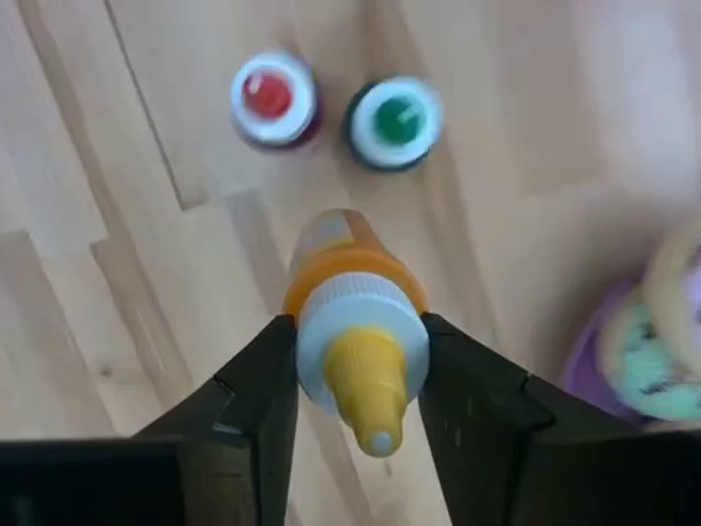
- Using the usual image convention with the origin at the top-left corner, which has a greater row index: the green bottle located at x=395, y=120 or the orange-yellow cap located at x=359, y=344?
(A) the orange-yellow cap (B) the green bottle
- A
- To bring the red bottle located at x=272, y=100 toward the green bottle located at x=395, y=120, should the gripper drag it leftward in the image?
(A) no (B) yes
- A
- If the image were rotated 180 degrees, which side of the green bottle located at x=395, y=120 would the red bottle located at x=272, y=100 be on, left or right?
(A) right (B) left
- A
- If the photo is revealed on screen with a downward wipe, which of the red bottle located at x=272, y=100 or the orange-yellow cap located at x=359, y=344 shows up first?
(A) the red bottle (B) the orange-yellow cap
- A
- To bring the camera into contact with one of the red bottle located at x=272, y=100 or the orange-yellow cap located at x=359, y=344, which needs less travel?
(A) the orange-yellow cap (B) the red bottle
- A
